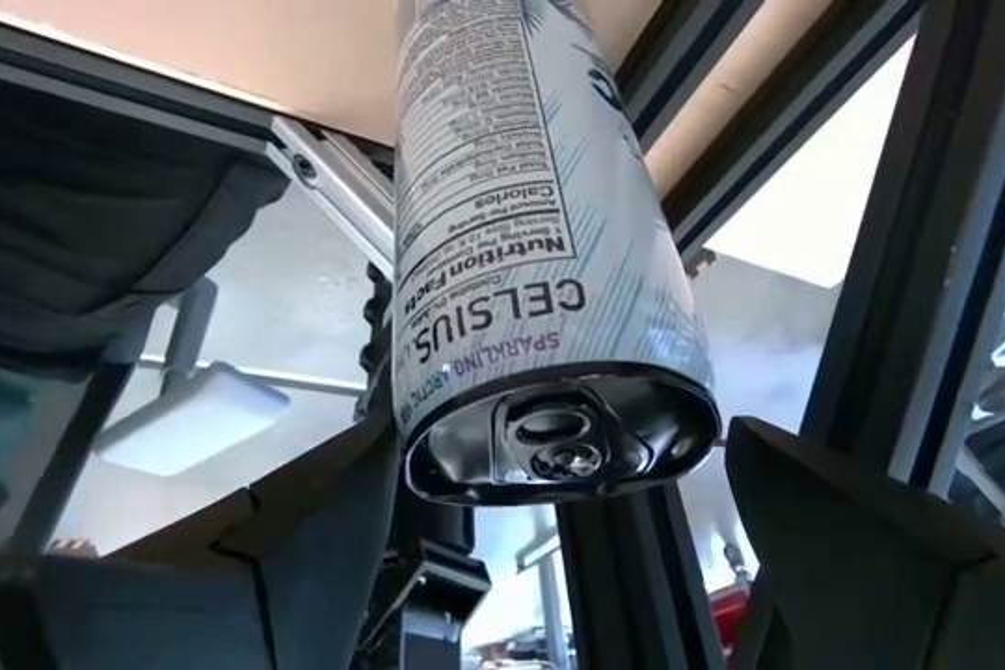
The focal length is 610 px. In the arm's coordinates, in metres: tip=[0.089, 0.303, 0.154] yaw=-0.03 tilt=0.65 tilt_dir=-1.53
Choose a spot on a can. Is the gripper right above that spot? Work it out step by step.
Can: at (553, 371)
Spot straight below the gripper: (568, 440)
Gap right in the image ~ -0.005 m
Gap up in the image ~ 0.022 m
Image right, in the arm's axes = (cos(yaw), sin(yaw)) = (cos(-0.03), sin(-0.03)) = (1.000, -0.030)
Image up, in the arm's axes = (-sin(yaw), cos(yaw)) = (0.030, 1.000)
Move = gap right * image right + gap up * image up = -0.005 * (1.000, -0.030) + 0.022 * (0.030, 1.000) = (-0.004, 0.022) m
New position = tip + move = (0.089, 0.303) + (-0.004, 0.022) = (0.085, 0.325) m
Distance to move = sqrt((-0.004)**2 + 0.022**2) = 0.022 m
Lined up (within 0.02 m)? 0.022 >= 0.02, so no
